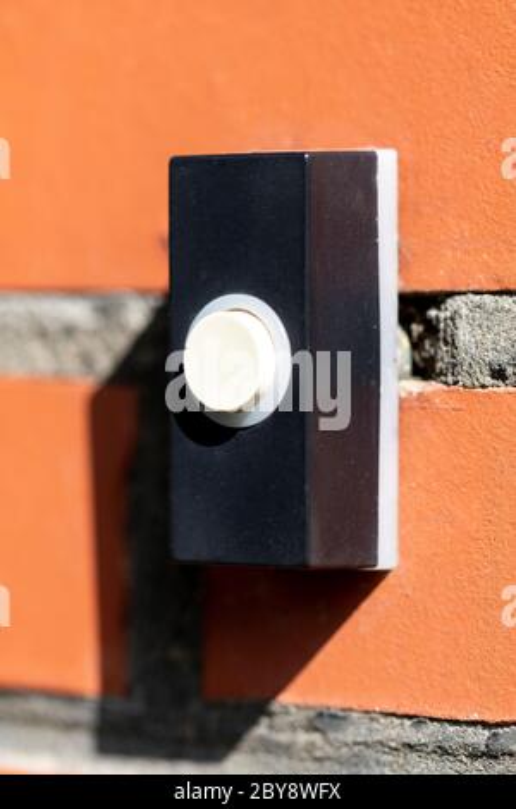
**Question:** From where this photo was taken, how far away is the white doorbell button at (x=238, y=360)?
**Answer:** ~31.0 centimetres

**Question:** Work out how far the black plastic casing is from the camera's viewpoint.
**Answer:** ~31.4 centimetres

**Question:** The spot at pixel (x=71, y=403) is less than 86 centimetres from camera, true?
**Answer:** yes

